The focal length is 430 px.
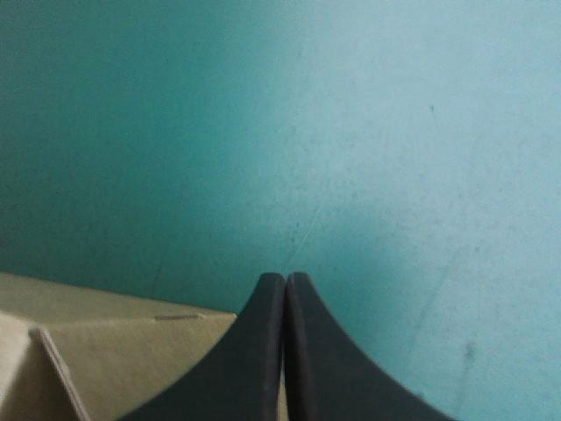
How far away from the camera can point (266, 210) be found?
0.278 m

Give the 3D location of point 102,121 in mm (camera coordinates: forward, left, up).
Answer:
(302, 123, 48)

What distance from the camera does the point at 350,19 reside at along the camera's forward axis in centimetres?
27.9

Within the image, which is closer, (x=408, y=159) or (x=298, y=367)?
(x=298, y=367)

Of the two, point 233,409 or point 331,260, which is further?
point 331,260

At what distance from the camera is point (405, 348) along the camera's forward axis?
0.836ft

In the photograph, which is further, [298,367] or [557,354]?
[557,354]

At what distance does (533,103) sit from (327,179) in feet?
0.413

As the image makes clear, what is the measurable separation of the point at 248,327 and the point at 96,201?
9.51 inches

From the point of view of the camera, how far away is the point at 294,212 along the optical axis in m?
0.275

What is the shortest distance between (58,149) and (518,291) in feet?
1.009

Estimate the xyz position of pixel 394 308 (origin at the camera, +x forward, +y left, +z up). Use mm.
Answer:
(258, -68, -70)

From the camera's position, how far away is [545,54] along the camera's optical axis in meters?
0.254

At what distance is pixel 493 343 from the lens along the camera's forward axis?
0.808 feet

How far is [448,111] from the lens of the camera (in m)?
0.262

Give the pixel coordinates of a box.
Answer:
(132, 368)

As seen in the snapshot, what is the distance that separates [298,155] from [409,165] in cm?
6.9

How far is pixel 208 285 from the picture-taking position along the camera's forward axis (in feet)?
0.918
